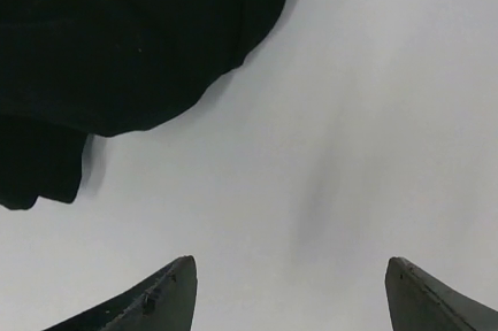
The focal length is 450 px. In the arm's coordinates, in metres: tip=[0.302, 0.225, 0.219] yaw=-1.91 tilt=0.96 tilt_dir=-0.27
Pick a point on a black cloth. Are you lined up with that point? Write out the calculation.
Black cloth: at (60, 40)
Spot straight below the gripper: (322, 256)
Error right in the picture ≈ -0.148 m
Error up in the picture ≈ 0.130 m
Picture right, in the arm's axes = (cos(yaw), sin(yaw)) = (cos(-1.91), sin(-1.91)) = (-0.333, -0.943)
Picture up, in the arm's axes = (-sin(yaw), cos(yaw)) = (0.943, -0.333)
Move = error right · picture right + error up · picture up = -0.148 · (-0.333, -0.943) + 0.130 · (0.943, -0.333) = (0.172, 0.096) m
Target = tip + move = (0.302, 0.225) + (0.172, 0.096) = (0.474, 0.321) m
Length of the move = √(0.172² + 0.096²) = 0.197 m
Lined up (within 0.02 m)? 0.197 ≥ 0.02, so no
